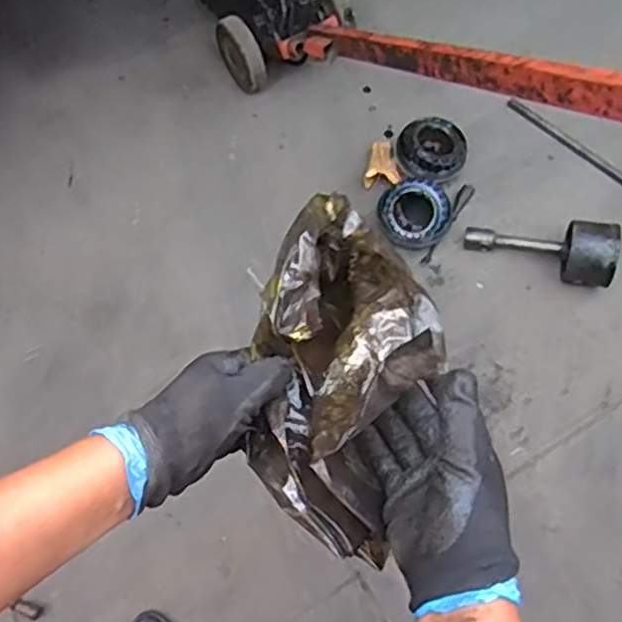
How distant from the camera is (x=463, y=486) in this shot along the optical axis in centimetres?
41.4

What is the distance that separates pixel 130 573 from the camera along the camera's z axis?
1.327 m

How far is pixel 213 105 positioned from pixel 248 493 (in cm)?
92.9

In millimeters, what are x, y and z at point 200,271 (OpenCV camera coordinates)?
(-256, -92, 1611)

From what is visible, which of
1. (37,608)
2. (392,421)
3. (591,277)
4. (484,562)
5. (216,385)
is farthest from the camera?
(591,277)

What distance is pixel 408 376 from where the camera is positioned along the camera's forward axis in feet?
1.517

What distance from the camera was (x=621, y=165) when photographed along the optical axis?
5.392ft

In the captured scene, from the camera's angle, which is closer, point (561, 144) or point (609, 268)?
point (609, 268)

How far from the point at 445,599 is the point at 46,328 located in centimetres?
131.4

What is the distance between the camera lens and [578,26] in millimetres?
1886

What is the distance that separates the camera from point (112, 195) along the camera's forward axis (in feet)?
5.367

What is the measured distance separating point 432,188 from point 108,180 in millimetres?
757

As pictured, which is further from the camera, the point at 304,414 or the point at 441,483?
the point at 304,414

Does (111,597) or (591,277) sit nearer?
(111,597)

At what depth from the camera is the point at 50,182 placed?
1653mm

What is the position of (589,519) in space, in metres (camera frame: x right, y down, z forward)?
(0.544, 0.408, 1.357)

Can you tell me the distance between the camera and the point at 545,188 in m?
1.624

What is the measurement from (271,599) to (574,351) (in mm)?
796

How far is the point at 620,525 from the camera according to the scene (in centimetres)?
135.6

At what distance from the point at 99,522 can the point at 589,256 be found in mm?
1240

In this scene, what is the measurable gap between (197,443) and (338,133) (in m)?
1.313

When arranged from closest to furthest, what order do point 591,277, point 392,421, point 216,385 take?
1. point 216,385
2. point 392,421
3. point 591,277

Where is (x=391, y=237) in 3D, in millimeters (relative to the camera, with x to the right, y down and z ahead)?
(178, -162, 1536)
